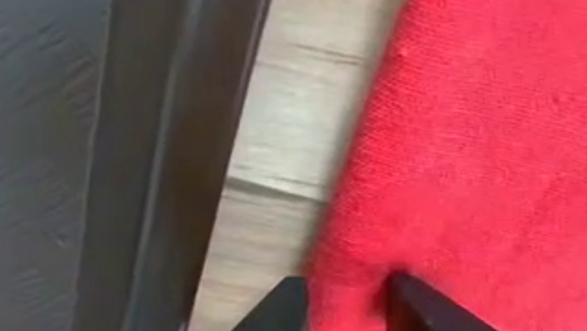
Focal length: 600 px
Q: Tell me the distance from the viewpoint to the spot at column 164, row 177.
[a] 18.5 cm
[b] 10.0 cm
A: b
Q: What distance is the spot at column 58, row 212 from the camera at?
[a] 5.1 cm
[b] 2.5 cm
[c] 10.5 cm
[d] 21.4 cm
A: c
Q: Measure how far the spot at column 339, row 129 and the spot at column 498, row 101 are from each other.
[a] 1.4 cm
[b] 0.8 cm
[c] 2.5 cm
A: c
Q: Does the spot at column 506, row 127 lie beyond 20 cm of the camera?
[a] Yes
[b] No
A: b
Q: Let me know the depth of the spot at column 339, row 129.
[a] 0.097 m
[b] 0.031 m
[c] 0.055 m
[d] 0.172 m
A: a
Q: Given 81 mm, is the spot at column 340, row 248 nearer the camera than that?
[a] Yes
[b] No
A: b
